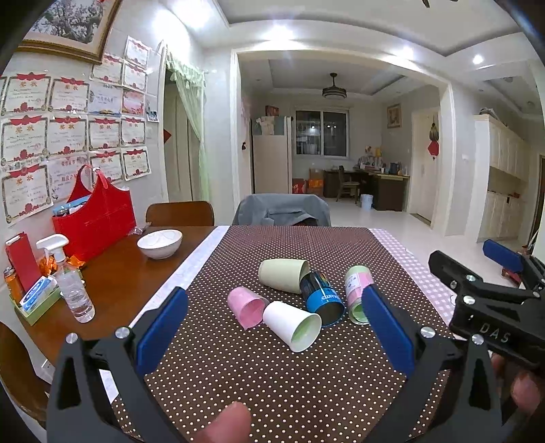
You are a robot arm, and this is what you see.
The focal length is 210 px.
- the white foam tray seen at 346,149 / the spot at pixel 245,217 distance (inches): Not in view
- depth of the pale green cup seen at 283,273 (inches): 17.7
- direct distance the spot at pixel 130,77–the blue can-like cup seen at 322,298 (inches): 61.4
- the brown dotted cloth seen at 273,375 range from camera (inches): 10.5
- white cup position in the image: 293,325
